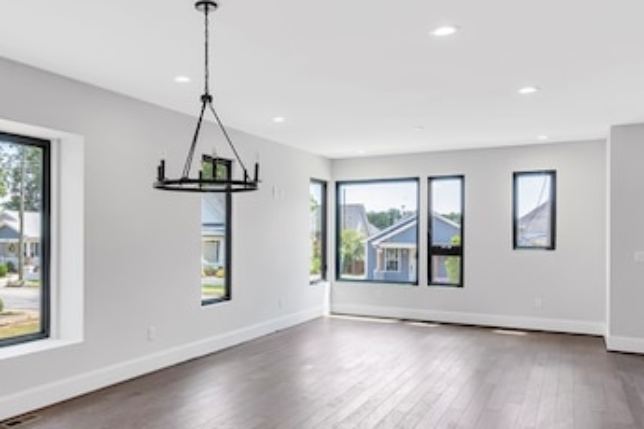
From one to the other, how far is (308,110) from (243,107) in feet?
2.23

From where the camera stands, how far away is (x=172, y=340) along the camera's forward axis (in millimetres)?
5594

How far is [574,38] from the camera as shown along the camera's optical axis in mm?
3898

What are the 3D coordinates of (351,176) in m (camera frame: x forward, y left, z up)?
(9.39, -0.43, 0.62)

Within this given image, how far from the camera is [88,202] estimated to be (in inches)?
180

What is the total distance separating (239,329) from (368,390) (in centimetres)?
231

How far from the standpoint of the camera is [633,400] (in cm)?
496

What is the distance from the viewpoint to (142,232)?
5208 mm

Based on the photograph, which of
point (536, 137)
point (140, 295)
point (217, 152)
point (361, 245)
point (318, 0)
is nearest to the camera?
point (318, 0)

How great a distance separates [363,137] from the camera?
7485 millimetres

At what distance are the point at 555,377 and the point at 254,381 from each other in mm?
2834

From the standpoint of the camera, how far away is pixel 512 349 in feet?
22.6

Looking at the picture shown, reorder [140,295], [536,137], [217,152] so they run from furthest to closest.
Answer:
[536,137]
[217,152]
[140,295]

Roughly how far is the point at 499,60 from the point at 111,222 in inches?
133

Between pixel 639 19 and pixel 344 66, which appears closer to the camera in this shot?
pixel 639 19

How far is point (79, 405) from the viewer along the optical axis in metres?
4.20

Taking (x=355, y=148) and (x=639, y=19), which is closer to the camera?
(x=639, y=19)

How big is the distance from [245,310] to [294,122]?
7.86ft

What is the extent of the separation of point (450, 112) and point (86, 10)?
4002 millimetres

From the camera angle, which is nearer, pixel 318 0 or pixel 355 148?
pixel 318 0

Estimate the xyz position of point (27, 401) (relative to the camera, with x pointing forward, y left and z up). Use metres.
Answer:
(3.99, 2.24, -1.42)

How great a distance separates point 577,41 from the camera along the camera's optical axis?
3976 millimetres

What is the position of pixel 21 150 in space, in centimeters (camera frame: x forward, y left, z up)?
(439, 248, 53)
